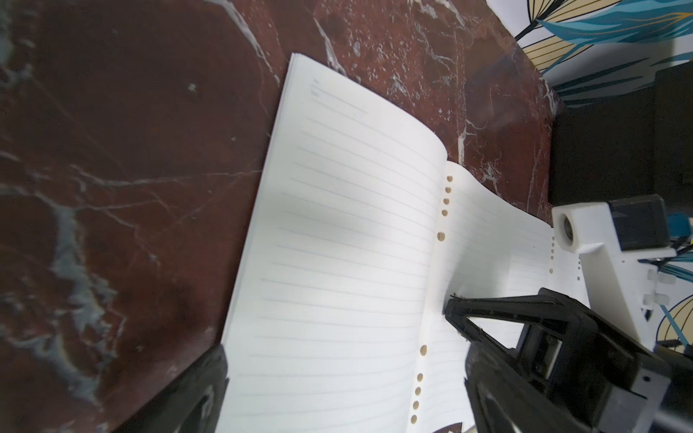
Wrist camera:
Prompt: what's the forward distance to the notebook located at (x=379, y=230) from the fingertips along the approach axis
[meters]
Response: About 0.084m, forward only.

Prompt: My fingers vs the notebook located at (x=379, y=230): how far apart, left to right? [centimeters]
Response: Roughly 2.3cm right.

